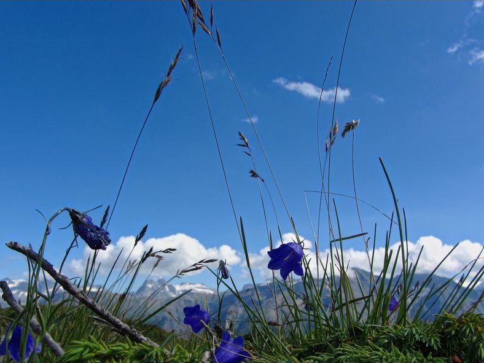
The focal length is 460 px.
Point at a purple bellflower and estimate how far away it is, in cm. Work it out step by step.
Position in the image: (16, 344)
Endpoints: (1, 342), (41, 347)
Size in pixels = sqrt((41 - 1)^2 + (347 - 342)^2) = 40 px
Actual size: about 2.4 cm
Distance = focal length * actual size / size in pixels = 460 * 2.4 / 40 = 27.6 cm
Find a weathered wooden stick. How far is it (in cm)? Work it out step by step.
Position in the image: (81, 295)
Endpoints: (8, 242), (158, 345)
Size in pixels = sqrt((158 - 8)^2 + (345 - 242)^2) = 182 px
Actual size: about 9.7 cm
Distance = focal length * actual size / size in pixels = 460 * 9.7 / 182 = 24.5 cm
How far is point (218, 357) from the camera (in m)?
0.264
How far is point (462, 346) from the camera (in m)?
0.257
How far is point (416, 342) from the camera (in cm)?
26.7
